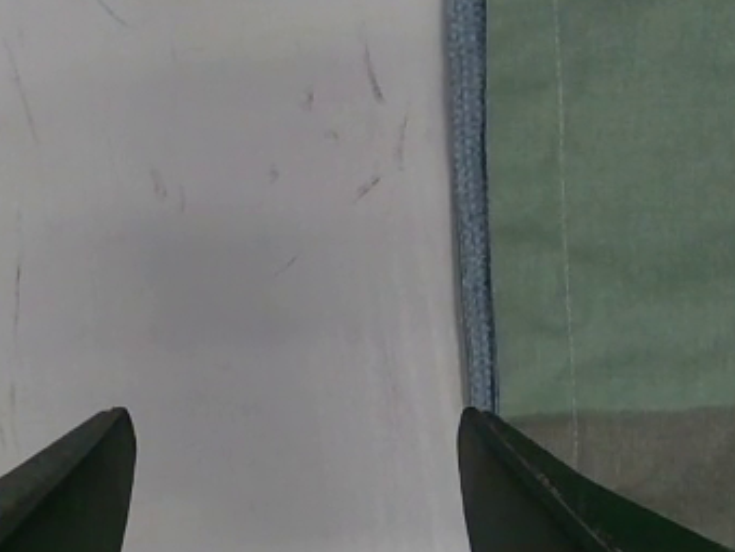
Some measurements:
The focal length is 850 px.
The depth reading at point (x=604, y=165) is 24 centimeters.
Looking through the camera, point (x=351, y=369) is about 25 centimeters away.
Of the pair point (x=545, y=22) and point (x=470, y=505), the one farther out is point (x=545, y=22).
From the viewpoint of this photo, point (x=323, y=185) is 25 centimeters away.
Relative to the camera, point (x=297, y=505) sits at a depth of 25 centimeters.
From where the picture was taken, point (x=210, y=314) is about 25 centimeters away.
